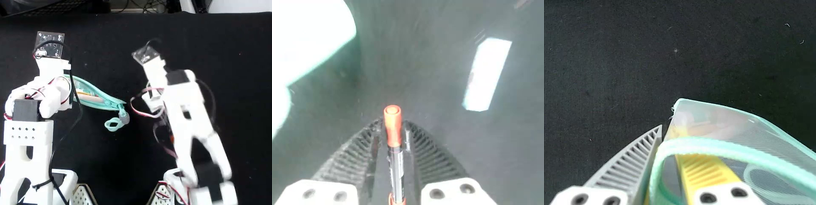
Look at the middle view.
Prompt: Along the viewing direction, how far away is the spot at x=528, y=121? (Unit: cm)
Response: roughly 21.0 cm

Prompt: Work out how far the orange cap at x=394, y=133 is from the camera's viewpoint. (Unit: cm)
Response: roughly 13.1 cm

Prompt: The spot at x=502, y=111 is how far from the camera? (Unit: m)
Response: roughly 0.205 m

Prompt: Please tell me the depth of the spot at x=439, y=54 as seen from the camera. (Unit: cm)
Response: roughly 18.6 cm

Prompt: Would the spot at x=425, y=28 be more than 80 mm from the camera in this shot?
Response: yes

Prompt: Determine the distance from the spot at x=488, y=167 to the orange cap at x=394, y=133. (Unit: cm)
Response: roughly 15.0 cm

